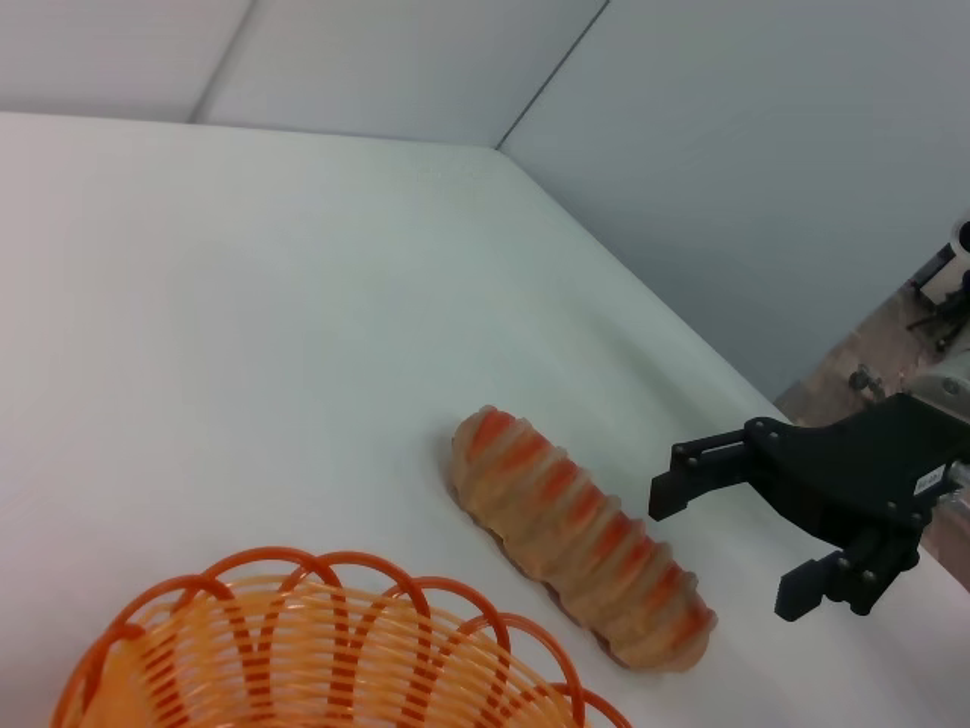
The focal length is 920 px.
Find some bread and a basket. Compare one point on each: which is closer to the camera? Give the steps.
Bread: at (567, 534), depth: about 37.3 cm
Basket: at (267, 651), depth: about 24.6 cm
Comparison: 24.6 < 37.3
Closer to the camera: basket
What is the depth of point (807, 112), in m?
0.738
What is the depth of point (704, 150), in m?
0.773
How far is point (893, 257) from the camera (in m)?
0.761
